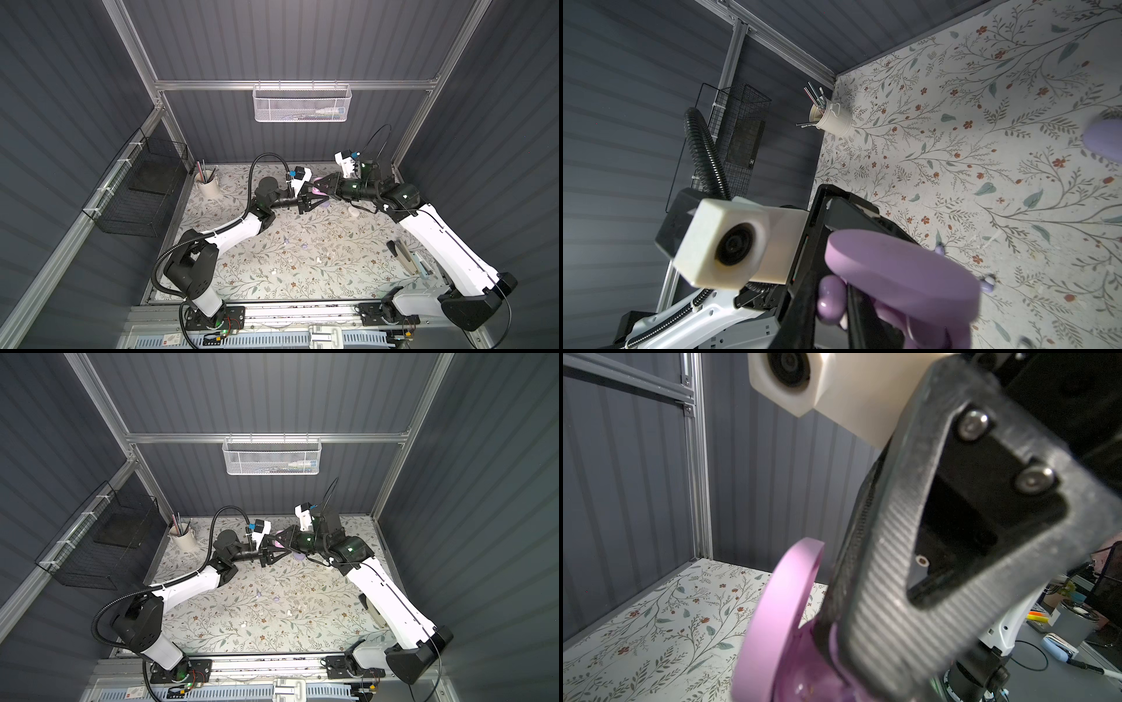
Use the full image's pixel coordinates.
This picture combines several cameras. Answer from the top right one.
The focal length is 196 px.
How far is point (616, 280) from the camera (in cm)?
49.7
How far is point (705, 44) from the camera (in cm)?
57.2
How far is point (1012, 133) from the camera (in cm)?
33.7
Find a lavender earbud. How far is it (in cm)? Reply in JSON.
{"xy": [830, 296], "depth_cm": 7.5}
